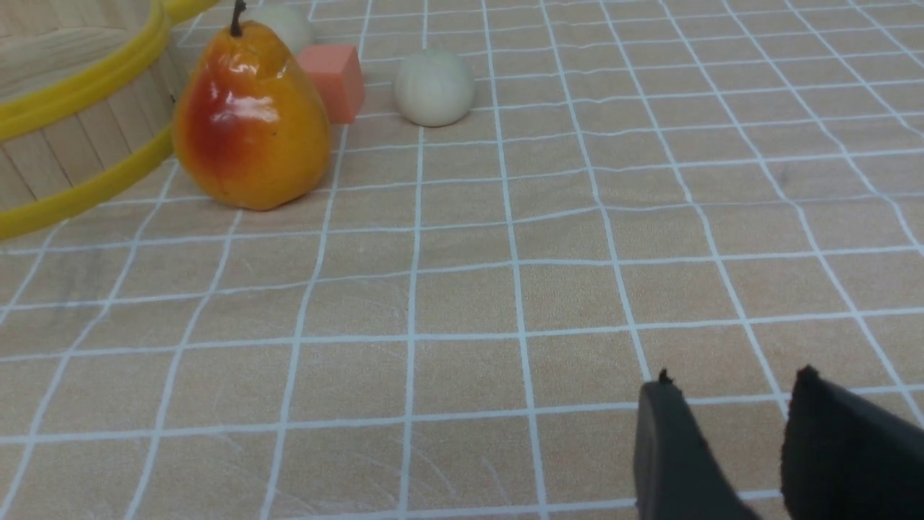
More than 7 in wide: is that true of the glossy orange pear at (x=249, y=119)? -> No
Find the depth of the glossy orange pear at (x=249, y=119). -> 12.6 in
